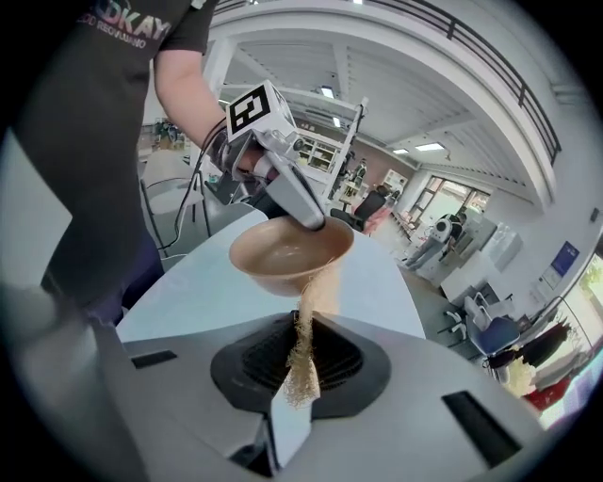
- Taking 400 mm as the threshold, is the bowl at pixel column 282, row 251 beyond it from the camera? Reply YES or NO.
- NO
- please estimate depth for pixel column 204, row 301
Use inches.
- 9.0 in
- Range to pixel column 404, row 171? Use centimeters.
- 454.1 cm
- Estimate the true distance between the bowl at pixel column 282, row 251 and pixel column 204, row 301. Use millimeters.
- 206 mm
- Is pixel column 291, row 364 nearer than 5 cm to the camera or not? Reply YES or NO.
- NO
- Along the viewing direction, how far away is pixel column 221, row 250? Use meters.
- 0.341 m
